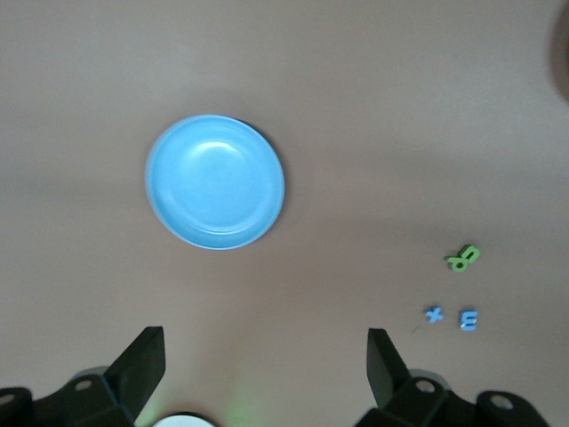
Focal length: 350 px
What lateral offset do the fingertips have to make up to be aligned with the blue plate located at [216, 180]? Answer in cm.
9.7 centimetres left
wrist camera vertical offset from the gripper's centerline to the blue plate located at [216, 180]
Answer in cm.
8.7 centimetres up
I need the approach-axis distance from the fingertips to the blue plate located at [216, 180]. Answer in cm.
36.4 centimetres
